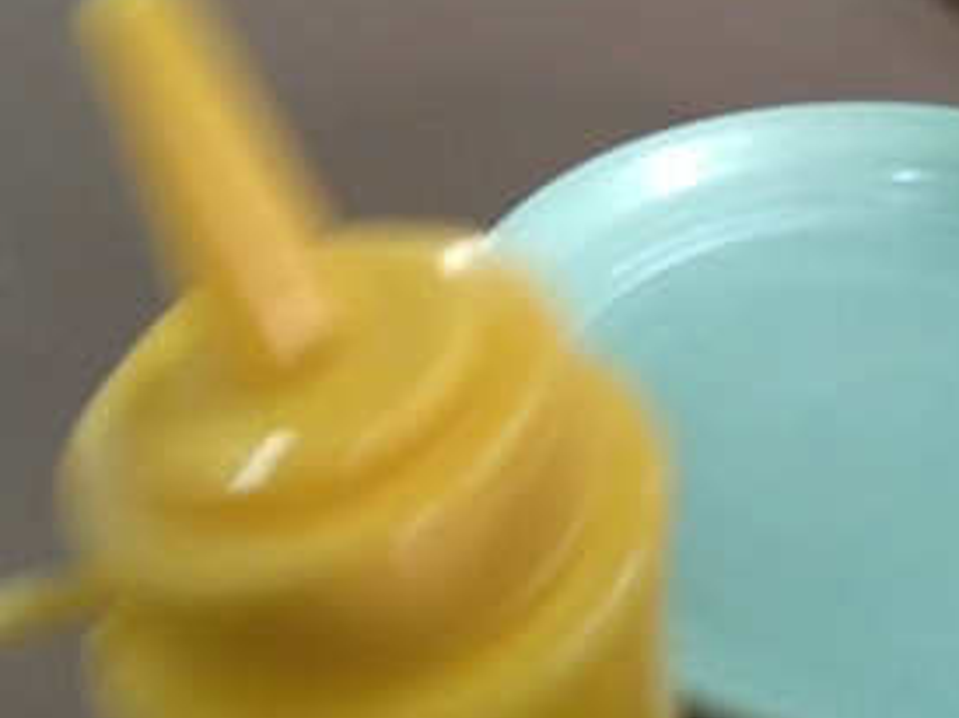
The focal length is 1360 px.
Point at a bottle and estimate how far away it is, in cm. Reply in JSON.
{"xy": [400, 670], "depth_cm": 9.5}
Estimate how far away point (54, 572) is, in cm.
27.8
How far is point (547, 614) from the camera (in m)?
0.10
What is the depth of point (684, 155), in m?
0.35
